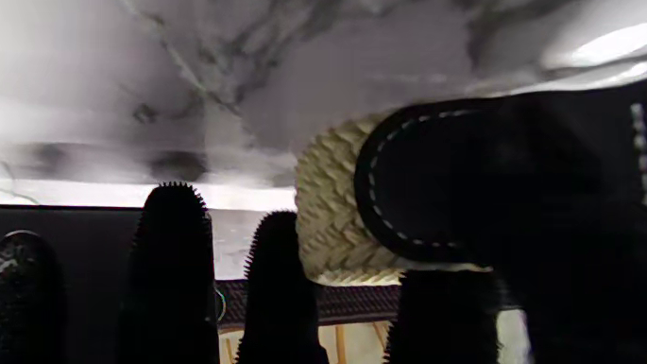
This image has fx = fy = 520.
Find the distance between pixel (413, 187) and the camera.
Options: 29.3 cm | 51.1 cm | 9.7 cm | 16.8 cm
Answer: 9.7 cm
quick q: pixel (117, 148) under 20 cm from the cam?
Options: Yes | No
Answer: Yes
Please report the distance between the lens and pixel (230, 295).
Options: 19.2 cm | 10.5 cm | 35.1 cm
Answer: 35.1 cm
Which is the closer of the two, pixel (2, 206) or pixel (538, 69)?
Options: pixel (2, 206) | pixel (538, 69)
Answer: pixel (538, 69)
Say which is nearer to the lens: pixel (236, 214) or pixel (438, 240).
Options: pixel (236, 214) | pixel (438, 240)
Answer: pixel (438, 240)
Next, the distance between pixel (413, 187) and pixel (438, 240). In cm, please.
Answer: 1.0 cm
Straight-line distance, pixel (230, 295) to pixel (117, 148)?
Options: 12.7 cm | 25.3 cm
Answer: 25.3 cm
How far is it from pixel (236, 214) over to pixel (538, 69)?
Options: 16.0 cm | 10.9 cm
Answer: 10.9 cm
